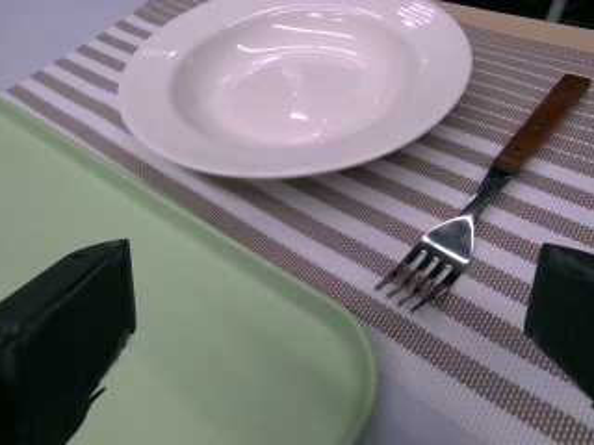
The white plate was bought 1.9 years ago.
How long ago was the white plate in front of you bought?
1.9 years ago
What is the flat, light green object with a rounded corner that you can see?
A tray
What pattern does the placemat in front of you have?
Brown and white stripes
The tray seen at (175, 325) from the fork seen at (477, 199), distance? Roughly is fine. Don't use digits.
One hundred fifty-eight millimetres
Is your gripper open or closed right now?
Open
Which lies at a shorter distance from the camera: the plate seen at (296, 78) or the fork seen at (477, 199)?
The fork
